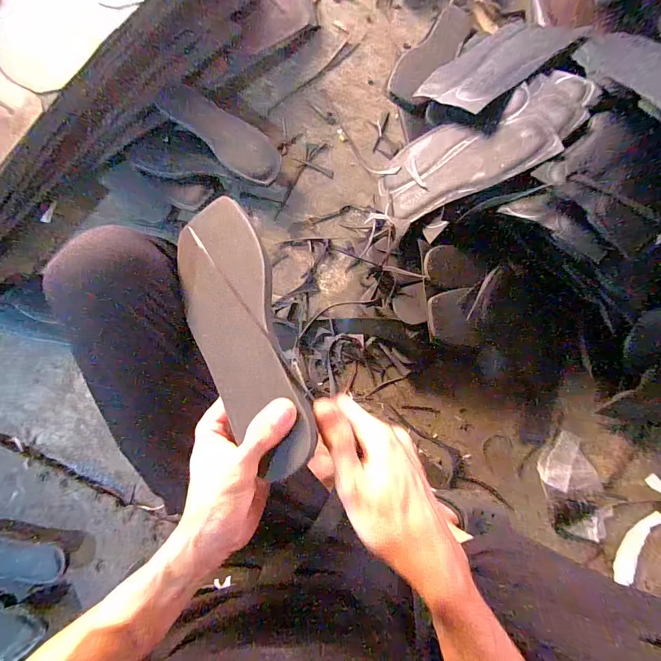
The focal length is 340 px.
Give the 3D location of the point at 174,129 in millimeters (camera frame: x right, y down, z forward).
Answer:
(-292, -377, 636)

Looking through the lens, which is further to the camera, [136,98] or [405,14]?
[405,14]

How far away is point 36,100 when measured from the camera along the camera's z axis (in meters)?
0.54

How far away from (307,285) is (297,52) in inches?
18.44

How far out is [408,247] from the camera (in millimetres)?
574

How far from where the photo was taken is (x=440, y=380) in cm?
62.9

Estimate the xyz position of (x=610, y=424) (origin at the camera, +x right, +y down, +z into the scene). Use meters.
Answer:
(0.524, 0.175, 0.633)

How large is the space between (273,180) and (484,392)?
1.879 feet

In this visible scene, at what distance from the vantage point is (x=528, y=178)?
475 millimetres

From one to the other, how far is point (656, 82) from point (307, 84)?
55.4 cm

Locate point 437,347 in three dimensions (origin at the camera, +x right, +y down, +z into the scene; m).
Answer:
(0.193, 0.031, 0.612)

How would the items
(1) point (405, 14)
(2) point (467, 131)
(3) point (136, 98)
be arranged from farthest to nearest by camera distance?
(1) point (405, 14)
(3) point (136, 98)
(2) point (467, 131)

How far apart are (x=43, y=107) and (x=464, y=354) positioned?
0.81m

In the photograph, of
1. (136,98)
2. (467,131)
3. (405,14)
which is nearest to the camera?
(467,131)

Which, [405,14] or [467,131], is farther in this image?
[405,14]

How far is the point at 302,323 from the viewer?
2.107 ft

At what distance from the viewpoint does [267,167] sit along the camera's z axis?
26.18 inches

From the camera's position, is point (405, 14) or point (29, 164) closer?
point (29, 164)

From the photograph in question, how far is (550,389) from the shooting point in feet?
2.04

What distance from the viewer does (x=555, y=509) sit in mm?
625

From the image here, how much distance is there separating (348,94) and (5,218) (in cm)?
67.3

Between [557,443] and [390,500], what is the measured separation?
54.6 cm

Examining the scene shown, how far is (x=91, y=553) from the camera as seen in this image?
60.3cm
